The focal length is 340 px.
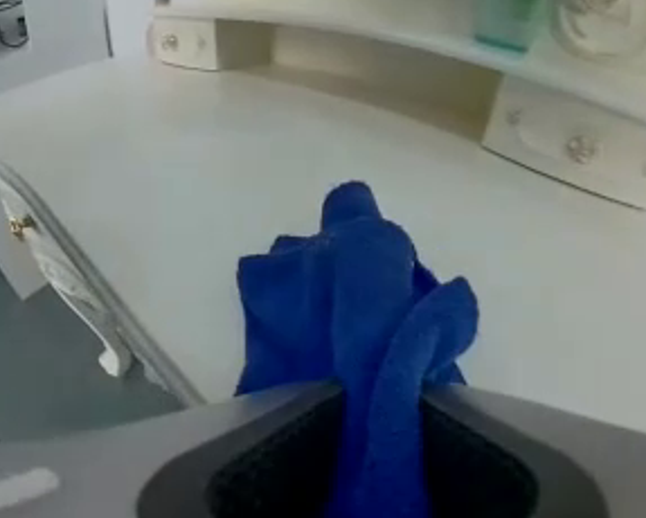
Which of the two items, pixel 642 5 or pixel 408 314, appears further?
pixel 642 5

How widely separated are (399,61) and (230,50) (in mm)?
247

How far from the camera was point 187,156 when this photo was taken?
281 mm

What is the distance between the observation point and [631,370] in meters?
0.133

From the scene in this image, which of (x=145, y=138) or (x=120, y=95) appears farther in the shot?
(x=120, y=95)

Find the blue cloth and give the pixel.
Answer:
(350,300)

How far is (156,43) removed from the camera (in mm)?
478

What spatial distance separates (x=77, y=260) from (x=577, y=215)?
0.353 metres

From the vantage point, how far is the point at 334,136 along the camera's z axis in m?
0.308

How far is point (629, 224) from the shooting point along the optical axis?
216 millimetres

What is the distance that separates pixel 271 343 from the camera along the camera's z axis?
13.2 centimetres

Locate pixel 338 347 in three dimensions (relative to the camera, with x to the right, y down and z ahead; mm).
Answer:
(5, 28, 107)

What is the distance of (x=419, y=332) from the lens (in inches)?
4.01

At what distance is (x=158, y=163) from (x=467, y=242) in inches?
9.91

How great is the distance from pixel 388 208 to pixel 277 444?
180 mm

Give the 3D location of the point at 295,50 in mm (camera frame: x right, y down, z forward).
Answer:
(-49, -311, 459)

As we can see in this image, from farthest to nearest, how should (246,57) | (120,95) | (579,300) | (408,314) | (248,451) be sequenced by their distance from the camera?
(246,57) > (120,95) > (579,300) > (408,314) > (248,451)

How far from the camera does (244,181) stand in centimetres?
25.3
